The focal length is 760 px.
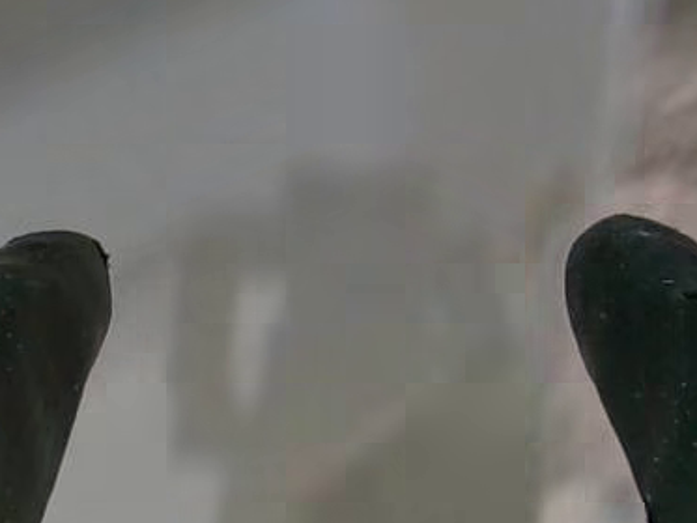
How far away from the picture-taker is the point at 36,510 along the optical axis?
79mm

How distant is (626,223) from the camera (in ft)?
0.332

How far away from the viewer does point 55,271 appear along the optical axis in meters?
0.082

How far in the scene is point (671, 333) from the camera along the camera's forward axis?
0.266ft

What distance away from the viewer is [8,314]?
2.76 inches

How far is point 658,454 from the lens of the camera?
0.082 meters

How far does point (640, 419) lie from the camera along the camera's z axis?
0.282 feet

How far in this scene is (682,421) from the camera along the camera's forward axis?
78 millimetres

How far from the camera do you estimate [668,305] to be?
0.272ft
